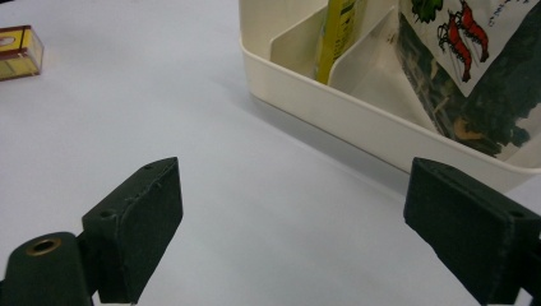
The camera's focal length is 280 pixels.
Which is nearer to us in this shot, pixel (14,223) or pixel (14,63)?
Pixel (14,223), by the look of it.

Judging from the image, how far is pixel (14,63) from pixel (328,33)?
Best guess: 0.287 m.

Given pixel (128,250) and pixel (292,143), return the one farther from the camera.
Pixel (292,143) is further.

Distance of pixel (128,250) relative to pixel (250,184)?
Straight line: 0.136 m.

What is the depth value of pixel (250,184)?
That's 0.198 m.

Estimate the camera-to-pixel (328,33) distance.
Looks like 0.181 m.

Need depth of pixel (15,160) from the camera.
About 0.204 m.

